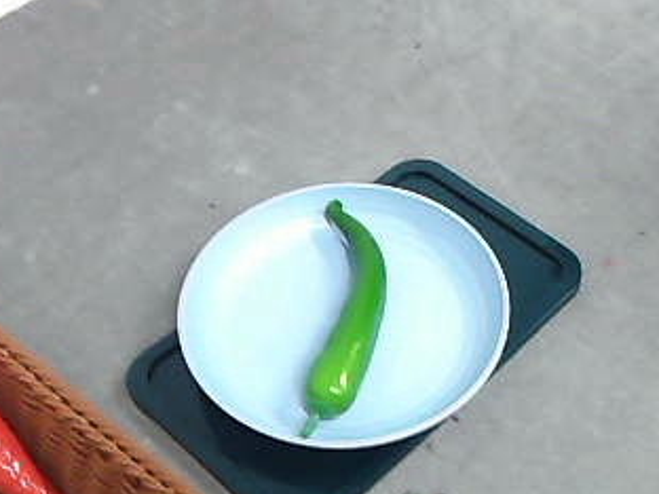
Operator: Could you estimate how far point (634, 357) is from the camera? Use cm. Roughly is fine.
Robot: 57 centimeters
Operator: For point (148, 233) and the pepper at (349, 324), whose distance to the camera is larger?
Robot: point (148, 233)
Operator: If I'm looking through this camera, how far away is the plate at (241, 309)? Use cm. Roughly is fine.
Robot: 61 centimeters
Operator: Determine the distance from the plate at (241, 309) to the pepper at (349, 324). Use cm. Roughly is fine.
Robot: 8 centimeters
